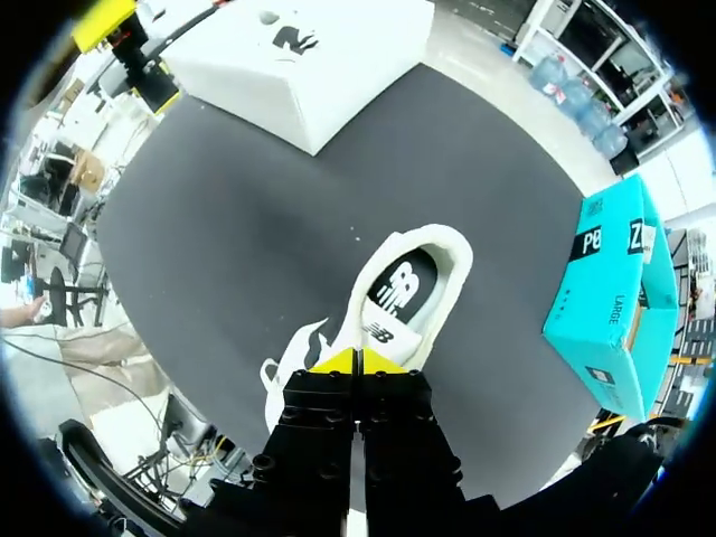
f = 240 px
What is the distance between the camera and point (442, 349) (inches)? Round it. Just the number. 10
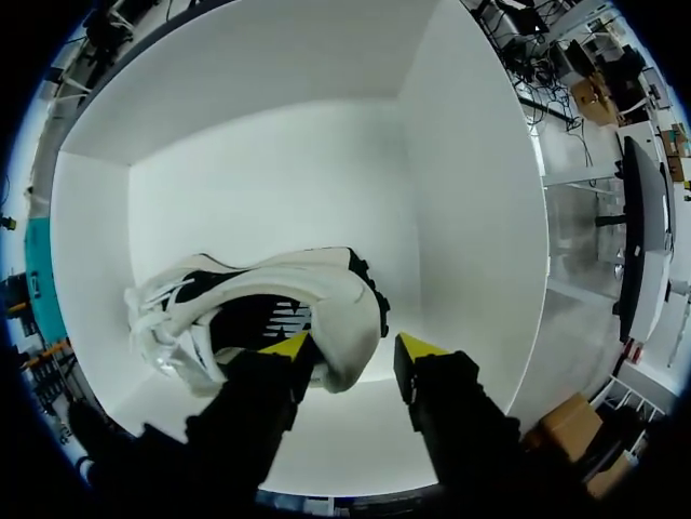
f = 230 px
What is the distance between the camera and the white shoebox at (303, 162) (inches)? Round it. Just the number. 8
